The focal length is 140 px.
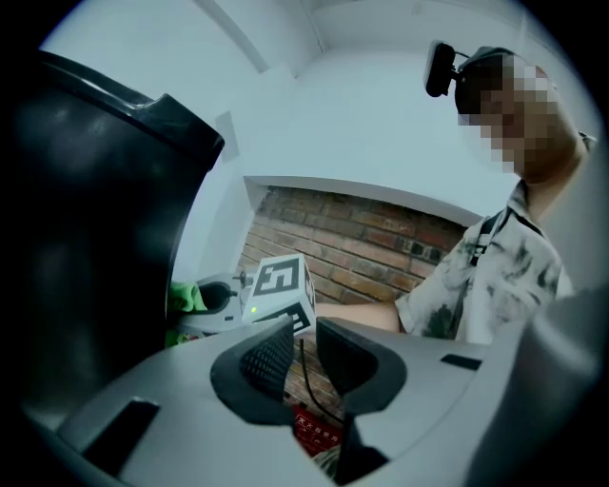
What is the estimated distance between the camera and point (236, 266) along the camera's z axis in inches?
28.66

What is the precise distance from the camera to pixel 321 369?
0.447 meters

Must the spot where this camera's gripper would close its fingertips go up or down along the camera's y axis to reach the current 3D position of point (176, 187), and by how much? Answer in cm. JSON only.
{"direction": "up", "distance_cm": 9.6}

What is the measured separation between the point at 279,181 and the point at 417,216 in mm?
551

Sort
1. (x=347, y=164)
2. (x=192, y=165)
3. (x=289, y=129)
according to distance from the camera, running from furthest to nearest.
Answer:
(x=289, y=129), (x=347, y=164), (x=192, y=165)

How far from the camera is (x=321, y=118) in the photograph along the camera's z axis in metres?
0.462

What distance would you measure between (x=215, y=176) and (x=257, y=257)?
44.6 cm

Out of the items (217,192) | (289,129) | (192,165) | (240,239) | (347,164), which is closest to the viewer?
(192,165)

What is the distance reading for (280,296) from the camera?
0.131 metres

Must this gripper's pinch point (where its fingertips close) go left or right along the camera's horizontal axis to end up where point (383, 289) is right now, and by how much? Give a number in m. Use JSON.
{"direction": "right", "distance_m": 0.258}

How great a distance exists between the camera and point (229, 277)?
8.08 inches

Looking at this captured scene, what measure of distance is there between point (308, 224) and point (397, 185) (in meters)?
0.358

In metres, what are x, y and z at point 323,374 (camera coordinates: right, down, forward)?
(0.072, 0.503, 0.439)

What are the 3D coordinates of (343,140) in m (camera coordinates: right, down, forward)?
(0.135, -0.356, 0.422)

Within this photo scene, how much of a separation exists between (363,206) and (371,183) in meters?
0.150

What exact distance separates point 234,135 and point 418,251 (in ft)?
2.915

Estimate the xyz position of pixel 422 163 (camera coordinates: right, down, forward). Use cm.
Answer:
(35.1, -24.0, 32.2)

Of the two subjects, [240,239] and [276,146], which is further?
[240,239]

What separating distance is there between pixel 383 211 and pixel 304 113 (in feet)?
1.648

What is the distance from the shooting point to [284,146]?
507mm

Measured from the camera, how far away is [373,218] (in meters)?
0.495

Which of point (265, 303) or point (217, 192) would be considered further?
point (217, 192)

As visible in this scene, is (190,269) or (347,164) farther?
(190,269)

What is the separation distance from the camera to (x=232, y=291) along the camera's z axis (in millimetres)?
184

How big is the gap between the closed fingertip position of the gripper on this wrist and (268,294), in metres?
0.051

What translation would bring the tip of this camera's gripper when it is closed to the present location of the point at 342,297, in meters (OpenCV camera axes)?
(0.126, 0.137, 0.376)

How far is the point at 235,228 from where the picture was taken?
26.66 inches
